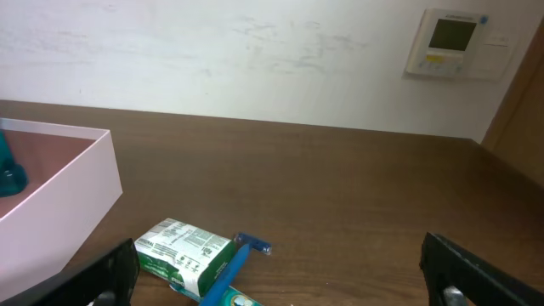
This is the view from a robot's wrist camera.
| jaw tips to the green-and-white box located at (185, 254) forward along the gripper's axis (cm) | 11.4 |
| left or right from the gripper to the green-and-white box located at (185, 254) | left |
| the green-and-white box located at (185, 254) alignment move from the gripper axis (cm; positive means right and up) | -7.6, -11.6 |
